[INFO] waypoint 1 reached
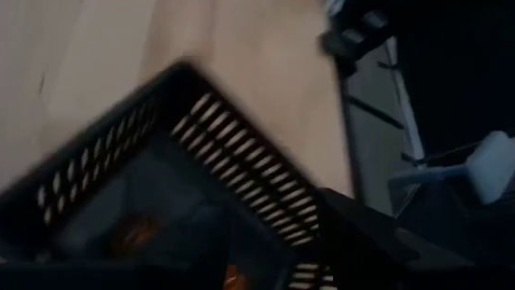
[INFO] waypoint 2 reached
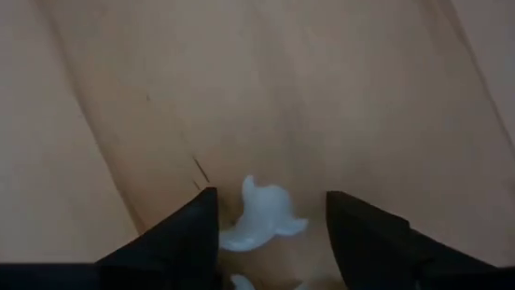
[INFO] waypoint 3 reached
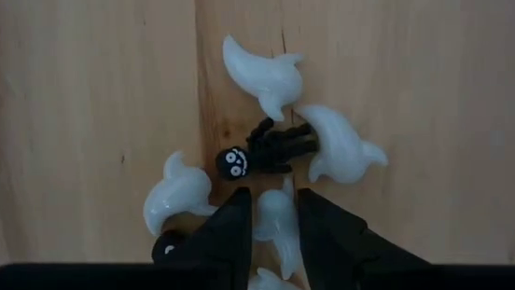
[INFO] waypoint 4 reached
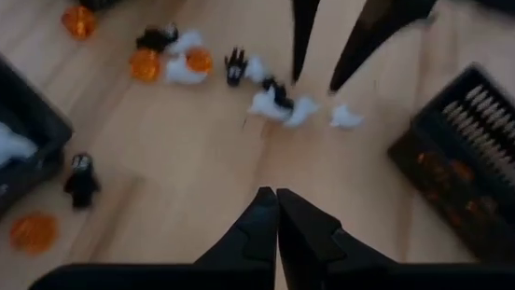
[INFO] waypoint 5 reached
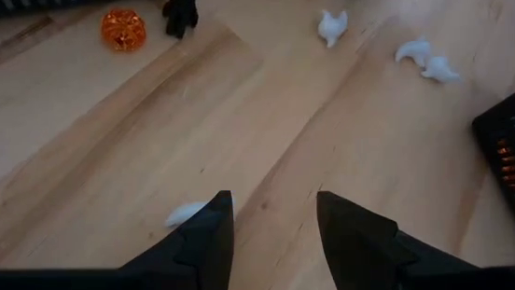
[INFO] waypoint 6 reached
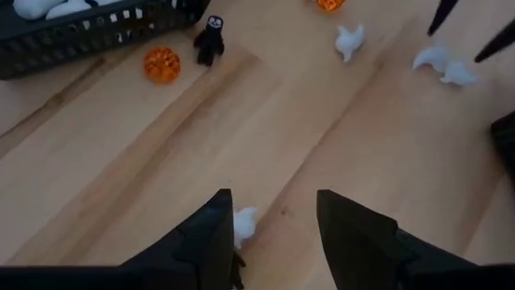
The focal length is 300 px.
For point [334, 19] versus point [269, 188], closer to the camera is point [269, 188].
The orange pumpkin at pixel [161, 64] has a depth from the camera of 19.5 cm.
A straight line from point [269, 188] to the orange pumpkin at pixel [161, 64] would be 10.7 cm long.
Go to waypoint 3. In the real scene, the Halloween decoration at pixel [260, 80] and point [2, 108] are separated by 8.9 cm, point to point.
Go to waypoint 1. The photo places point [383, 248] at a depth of 6.5 cm.
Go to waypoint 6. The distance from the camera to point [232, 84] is 21.3 cm.
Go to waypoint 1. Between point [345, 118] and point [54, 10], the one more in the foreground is point [54, 10].
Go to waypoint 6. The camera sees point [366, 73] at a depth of 24.4 cm.
